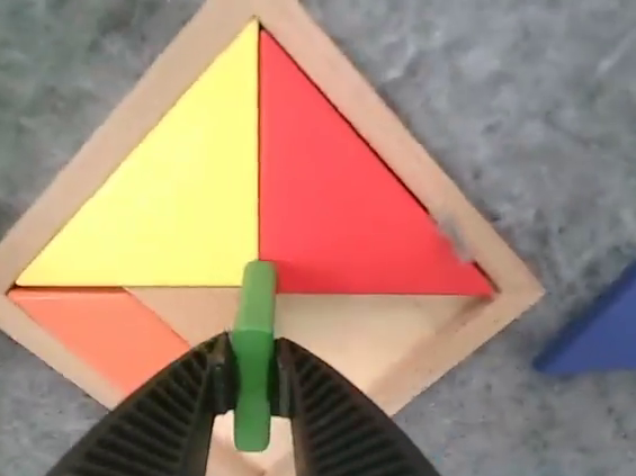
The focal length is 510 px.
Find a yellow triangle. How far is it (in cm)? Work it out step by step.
Position in the image: (172, 219)
Edge pixels: (134, 150), (253, 259)
Apparent size = √((253 − 134)² + (259 − 150)²) = 161 px
Real size ≈ 4.5 cm
Distance = focal length × real size ÷ apparent size = 510 × 4.5 ÷ 161 = 14.3 cm
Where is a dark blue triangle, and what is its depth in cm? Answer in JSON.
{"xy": [600, 342], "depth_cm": 16.3}
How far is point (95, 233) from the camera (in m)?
0.149
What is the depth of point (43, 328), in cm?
16.0
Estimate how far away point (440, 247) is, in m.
0.150
